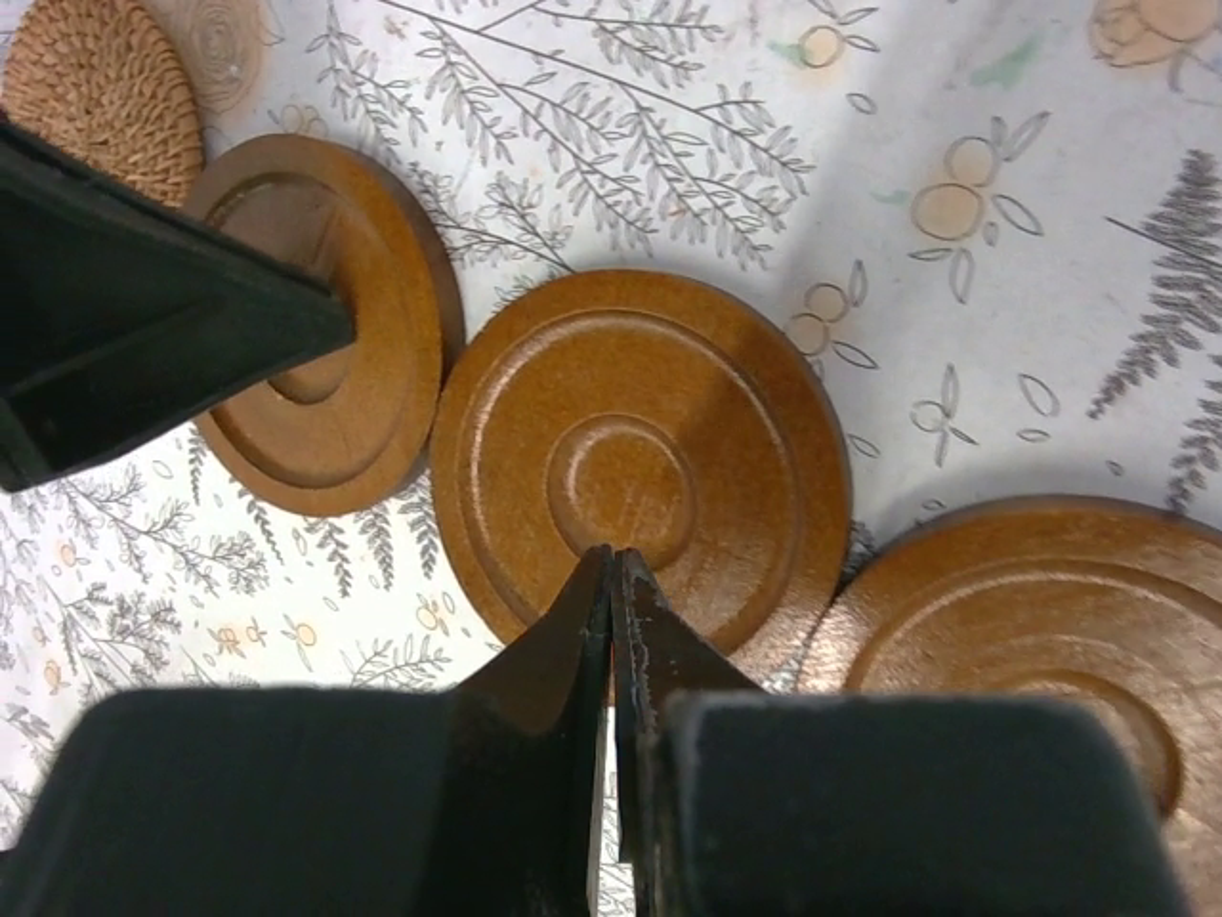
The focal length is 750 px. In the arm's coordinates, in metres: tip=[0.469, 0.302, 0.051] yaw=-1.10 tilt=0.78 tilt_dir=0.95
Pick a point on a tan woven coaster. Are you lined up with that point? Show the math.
Tan woven coaster: pixel (96, 77)
Going straight down, the gripper lands at: (672, 520)
Offset right in the image ≈ -0.195 m
Offset up in the image ≈ 0.123 m
Image right, in the arm's axes = (cos(yaw), sin(yaw)) = (cos(-1.10), sin(-1.10)) = (0.454, -0.891)
Image up, in the arm's axes = (-sin(yaw), cos(yaw)) = (0.891, 0.454)
Move = offset right × image right + offset up × image up = -0.195 × (0.454, -0.891) + 0.123 × (0.891, 0.454) = (0.021, 0.230) m
New position = tip + move = (0.469, 0.302) + (0.021, 0.230) = (0.490, 0.532) m
Length of the move = √(0.021² + 0.230²) = 0.231 m
Lined up (within 0.02 m)? 0.231 ≥ 0.02, so no
